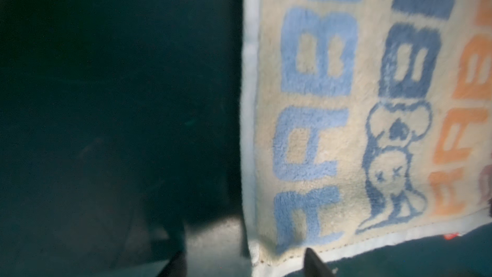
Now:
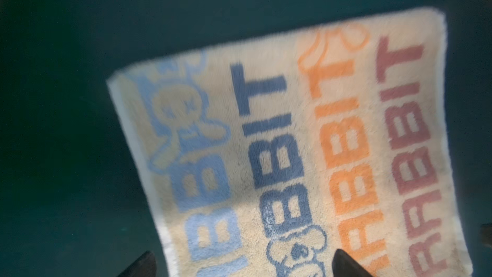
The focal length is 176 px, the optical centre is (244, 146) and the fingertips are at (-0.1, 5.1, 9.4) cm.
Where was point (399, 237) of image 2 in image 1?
[485, 151]
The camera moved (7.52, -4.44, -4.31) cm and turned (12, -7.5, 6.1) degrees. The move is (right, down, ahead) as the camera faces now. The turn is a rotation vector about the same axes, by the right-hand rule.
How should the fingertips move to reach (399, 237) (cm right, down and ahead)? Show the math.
In image 1: (485, 151)
Lens distortion: small
Corrected for the turn = (485, 151) rotated by (-12, 7.5, -6.1) degrees = (572, 160)
Shift in x = 572 - 399 = 173 px
Pixels from centre = 572 - 244 = 328 px
Depth = (focal length × move right - pixels from centre × move ahead) / shift = (176 × 7.52 - 328 × (-4.31)) / 173 = (1323.52 - (-1413.68)) / 173 = 2737.2 / 173 = 15.8 cm
Right of the camera ≈ 14.0 cm
Down from the camera ≈ 7.6 cm
From the fingertips = (right, down, depth) - fingertips = (14.0, 7.6, 15.8) - (-0.1, 5.1, 9.4) = (14.1, 2.5, 6.4) cm
Would the fingertips close on that exact spot? no
